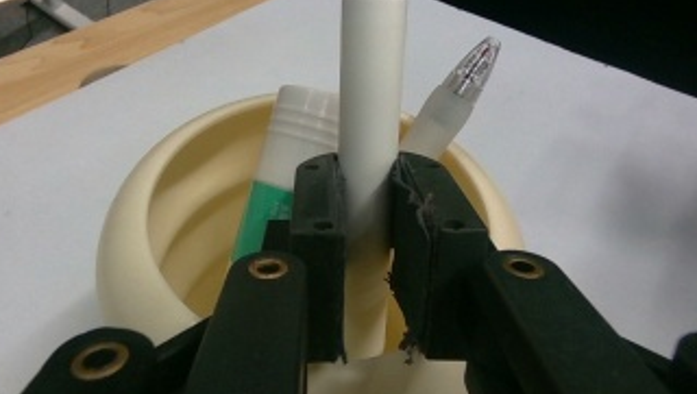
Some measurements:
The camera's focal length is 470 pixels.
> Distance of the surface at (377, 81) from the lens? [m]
Maybe 0.084 m.
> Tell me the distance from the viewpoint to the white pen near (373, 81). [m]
Close to 0.084 m.
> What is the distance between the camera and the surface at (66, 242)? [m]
The surface at (66, 242) sits about 0.205 m away.
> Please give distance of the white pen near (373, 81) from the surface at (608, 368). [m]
Looks like 0.056 m.
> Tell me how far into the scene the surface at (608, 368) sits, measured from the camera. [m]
The depth is 0.050 m.
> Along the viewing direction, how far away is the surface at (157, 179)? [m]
Around 0.109 m.
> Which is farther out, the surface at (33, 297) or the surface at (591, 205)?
The surface at (591, 205) is deeper.
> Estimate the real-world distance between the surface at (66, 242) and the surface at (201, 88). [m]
Straight line: 0.130 m.
